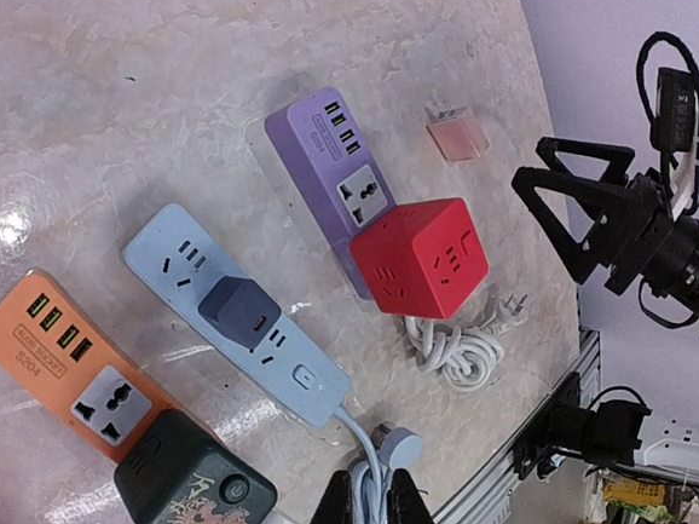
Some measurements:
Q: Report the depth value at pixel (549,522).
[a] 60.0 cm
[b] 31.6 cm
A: [a] 60.0 cm
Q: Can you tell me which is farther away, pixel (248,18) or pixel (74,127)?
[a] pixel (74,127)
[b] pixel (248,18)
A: [b] pixel (248,18)
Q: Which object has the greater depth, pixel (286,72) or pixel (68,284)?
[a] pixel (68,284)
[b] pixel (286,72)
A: [b] pixel (286,72)
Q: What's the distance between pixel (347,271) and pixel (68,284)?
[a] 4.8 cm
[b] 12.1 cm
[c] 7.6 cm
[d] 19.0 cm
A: [d] 19.0 cm
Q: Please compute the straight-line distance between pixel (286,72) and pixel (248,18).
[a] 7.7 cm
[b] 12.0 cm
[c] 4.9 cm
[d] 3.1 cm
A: [c] 4.9 cm
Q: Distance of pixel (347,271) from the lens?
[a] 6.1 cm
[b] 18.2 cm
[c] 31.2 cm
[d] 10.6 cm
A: [c] 31.2 cm
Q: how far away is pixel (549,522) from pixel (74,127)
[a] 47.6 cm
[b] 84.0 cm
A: [b] 84.0 cm
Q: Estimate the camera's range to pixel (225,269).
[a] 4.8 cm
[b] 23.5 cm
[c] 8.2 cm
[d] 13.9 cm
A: [b] 23.5 cm
